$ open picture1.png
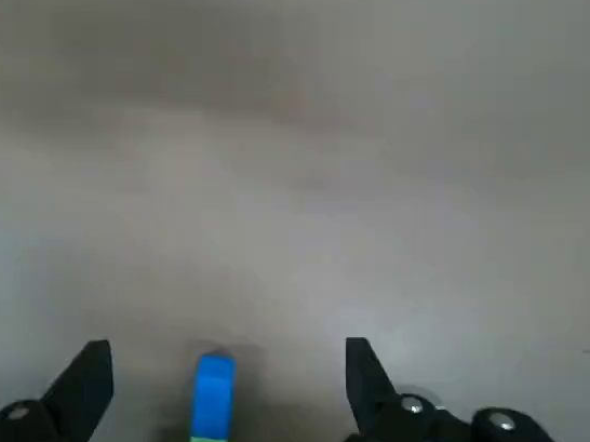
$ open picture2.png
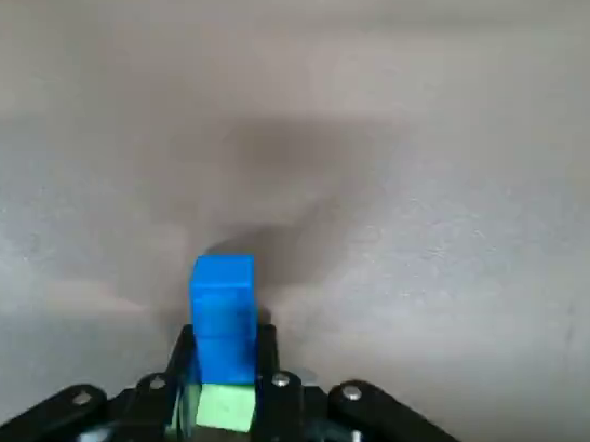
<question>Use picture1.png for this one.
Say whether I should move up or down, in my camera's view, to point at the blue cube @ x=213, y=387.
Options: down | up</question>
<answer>down</answer>
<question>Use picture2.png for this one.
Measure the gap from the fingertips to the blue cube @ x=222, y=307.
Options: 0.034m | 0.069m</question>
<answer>0.034m</answer>
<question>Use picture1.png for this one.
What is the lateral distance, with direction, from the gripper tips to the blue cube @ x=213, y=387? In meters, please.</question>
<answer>Left 0.013m.</answer>
